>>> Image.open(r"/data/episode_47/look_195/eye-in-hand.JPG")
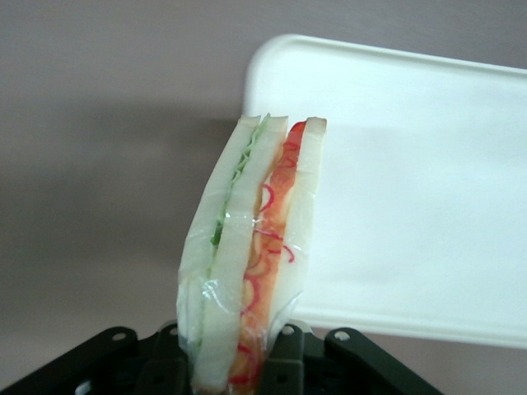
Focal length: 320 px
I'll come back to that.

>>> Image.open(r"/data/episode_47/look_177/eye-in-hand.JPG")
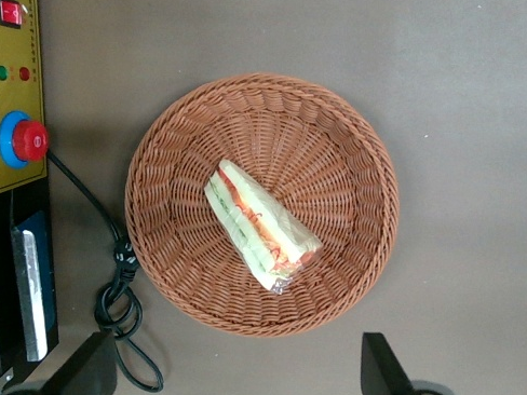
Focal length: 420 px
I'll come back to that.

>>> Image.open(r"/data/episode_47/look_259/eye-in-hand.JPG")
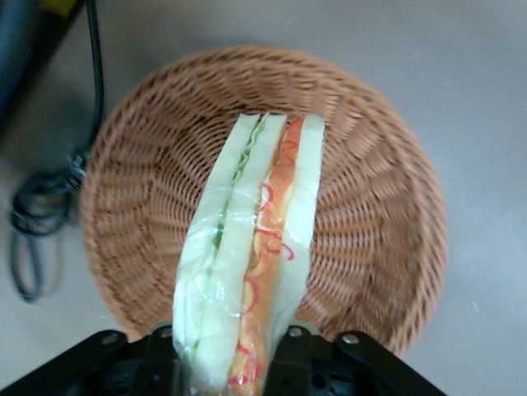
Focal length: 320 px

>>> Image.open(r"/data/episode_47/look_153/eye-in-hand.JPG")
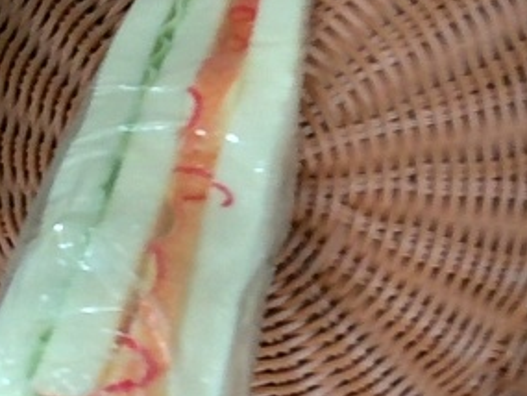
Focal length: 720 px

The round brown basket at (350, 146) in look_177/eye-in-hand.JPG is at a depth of 450 millimeters.
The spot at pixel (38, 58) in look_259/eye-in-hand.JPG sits 306 millimeters from the camera.
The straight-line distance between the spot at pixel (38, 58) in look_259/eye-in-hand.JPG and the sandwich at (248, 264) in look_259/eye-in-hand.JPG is 331 millimeters.
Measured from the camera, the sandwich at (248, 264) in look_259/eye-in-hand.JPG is 108 millimeters away.
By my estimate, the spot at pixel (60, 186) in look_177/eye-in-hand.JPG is 512 millimeters from the camera.
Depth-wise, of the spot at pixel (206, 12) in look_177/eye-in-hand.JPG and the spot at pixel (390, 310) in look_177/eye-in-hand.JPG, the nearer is the spot at pixel (206, 12) in look_177/eye-in-hand.JPG.
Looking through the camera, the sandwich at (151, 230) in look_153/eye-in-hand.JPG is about 152 millimeters away.
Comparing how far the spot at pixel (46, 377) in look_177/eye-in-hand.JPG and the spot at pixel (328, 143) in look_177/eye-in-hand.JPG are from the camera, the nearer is the spot at pixel (328, 143) in look_177/eye-in-hand.JPG.
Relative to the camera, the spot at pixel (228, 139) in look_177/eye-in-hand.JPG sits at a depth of 472 millimeters.
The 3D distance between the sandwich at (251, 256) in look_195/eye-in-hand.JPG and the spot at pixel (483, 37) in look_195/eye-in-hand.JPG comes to 265 millimeters.
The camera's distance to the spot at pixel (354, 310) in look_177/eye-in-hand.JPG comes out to 531 millimeters.
